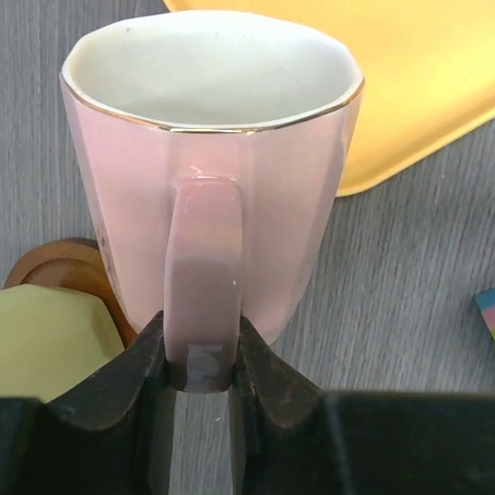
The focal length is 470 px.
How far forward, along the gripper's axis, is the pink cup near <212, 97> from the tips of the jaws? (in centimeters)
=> 6
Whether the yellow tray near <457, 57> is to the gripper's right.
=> yes
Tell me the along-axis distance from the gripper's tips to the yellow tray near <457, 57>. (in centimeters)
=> 9
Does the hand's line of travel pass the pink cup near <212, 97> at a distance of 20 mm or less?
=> no
